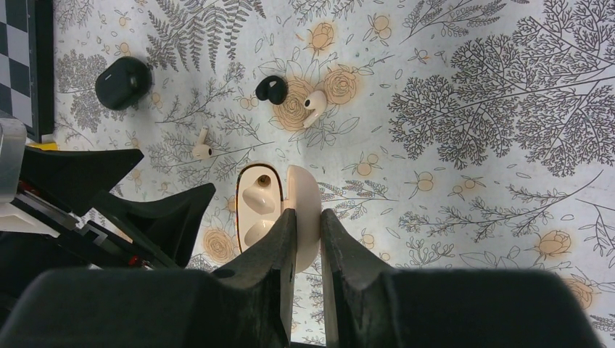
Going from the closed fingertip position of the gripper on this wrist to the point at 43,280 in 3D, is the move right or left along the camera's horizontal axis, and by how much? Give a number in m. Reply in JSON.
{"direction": "left", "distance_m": 0.029}

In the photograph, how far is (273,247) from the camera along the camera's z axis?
0.095 meters

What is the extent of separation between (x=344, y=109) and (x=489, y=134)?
10.3 centimetres

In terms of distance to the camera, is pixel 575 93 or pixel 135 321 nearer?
pixel 135 321

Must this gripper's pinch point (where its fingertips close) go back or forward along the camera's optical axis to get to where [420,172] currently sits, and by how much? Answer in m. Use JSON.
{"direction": "forward", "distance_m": 0.085}

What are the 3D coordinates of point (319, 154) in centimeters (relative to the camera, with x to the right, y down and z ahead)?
(0.7, -2.0, 26.2)

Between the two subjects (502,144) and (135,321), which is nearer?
(135,321)

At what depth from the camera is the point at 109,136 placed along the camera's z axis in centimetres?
35.4

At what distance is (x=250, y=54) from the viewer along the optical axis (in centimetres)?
26.3

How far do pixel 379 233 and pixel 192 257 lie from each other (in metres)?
0.214

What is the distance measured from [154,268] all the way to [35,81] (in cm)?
29.7

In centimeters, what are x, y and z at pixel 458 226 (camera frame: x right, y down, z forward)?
(11.1, 3.7, 23.4)

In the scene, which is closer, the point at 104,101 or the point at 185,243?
the point at 185,243

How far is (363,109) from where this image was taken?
239 millimetres

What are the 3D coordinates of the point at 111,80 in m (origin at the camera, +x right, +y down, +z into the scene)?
(-0.192, -0.094, 0.299)

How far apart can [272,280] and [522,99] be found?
0.683 feet

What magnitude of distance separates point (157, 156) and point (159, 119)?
0.133ft

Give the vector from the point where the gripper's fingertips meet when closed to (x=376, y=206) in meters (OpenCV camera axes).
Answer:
(0.054, 0.006, 0.105)

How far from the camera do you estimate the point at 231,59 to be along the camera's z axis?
0.271m

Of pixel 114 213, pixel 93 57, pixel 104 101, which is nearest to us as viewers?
pixel 114 213

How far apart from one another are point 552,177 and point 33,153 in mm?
352

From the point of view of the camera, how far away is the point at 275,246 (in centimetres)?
9.6

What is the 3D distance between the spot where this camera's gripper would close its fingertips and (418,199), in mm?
124

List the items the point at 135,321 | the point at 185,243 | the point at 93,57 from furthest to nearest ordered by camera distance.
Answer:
the point at 93,57
the point at 185,243
the point at 135,321

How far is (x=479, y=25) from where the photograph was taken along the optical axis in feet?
0.652

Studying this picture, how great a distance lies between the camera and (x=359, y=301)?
4.6 cm

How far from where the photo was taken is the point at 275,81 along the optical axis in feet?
0.833
